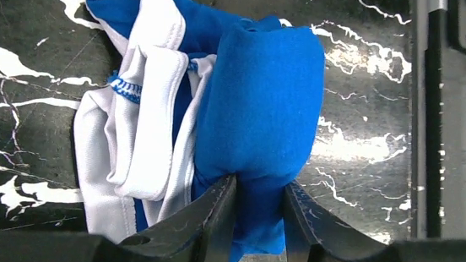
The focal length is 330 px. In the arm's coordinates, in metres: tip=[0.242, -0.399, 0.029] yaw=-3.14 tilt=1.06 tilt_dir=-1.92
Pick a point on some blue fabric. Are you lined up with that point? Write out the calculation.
Blue fabric: at (261, 105)
Spot straight below the gripper: (255, 185)
Gap right in the picture: about -0.016 m
Gap up in the picture: about 0.029 m
Picture right, in the arm's axes = (cos(yaw), sin(yaw)) = (cos(-3.14), sin(-3.14)) = (-1.000, -0.002)
Picture up, in the arm's axes = (-sin(yaw), cos(yaw)) = (0.002, -1.000)
Move = gap right * picture right + gap up * picture up = -0.016 * (-1.000, -0.002) + 0.029 * (0.002, -1.000) = (0.016, -0.029) m
Target = tip + move = (0.242, -0.399) + (0.016, -0.029) = (0.258, -0.428) m
Length of the move = sqrt(0.016^2 + (-0.029)^2) = 0.033 m
Lined up (within 0.02 m)? 0.033 >= 0.02, so no
